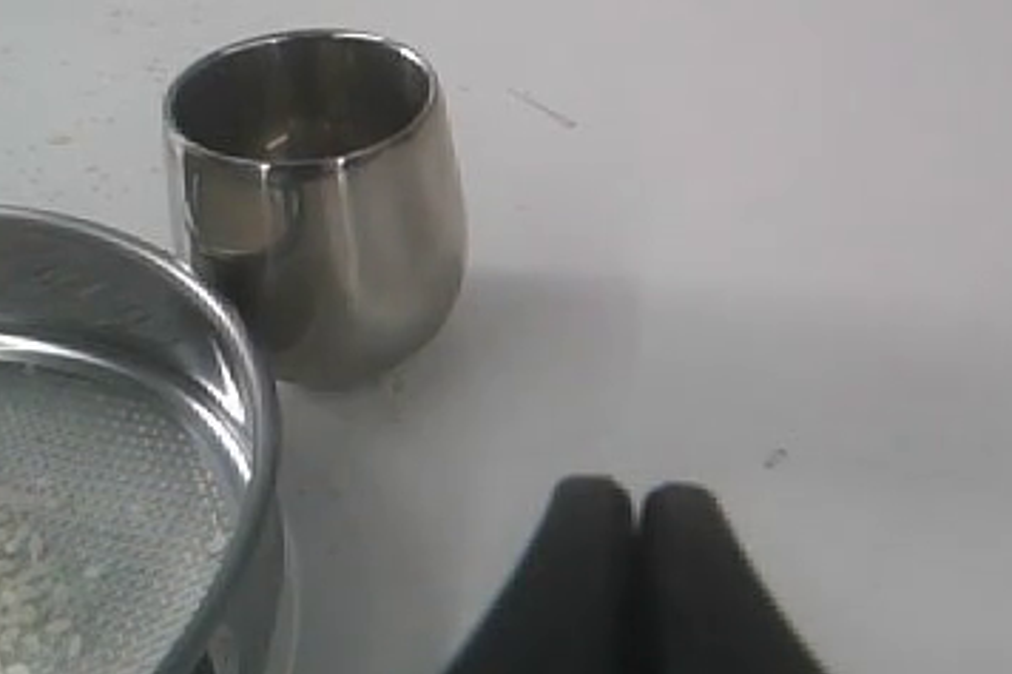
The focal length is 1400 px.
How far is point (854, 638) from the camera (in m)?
0.33
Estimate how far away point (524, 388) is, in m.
0.40
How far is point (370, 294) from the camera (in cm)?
36.5
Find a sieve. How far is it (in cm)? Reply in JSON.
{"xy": [4, 425], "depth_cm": 38.4}
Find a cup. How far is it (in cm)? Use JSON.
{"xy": [314, 186], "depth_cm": 34.2}
